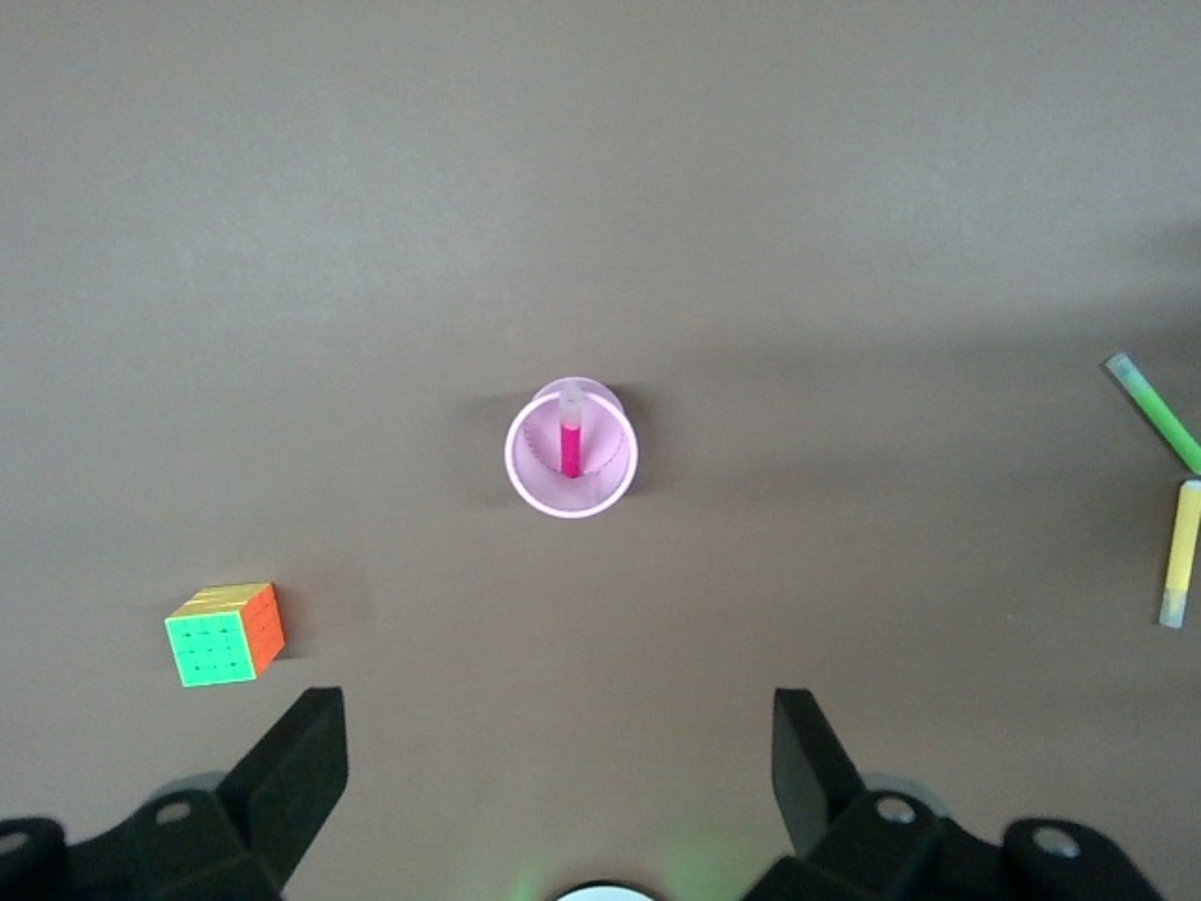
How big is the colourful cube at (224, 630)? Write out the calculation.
True span ≈ 8.0 cm
Opposite edges: (216, 589), (234, 681)
Span in the image = √((234 − 216)² + (681 − 589)²) = 94 px
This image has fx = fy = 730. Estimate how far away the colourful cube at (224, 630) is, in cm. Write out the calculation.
Distance from the camera = focal length × true span ÷ span in the image = 730 × 8.0 ÷ 94 = 62.1 cm
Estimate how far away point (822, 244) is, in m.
0.563
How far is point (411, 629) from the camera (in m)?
0.632
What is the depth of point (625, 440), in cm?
51.5
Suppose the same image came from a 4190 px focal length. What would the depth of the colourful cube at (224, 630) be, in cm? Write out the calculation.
Distance from the camera = focal length × true span ÷ span in the image = 4190 × 8.0 ÷ 94 = 356.6 cm
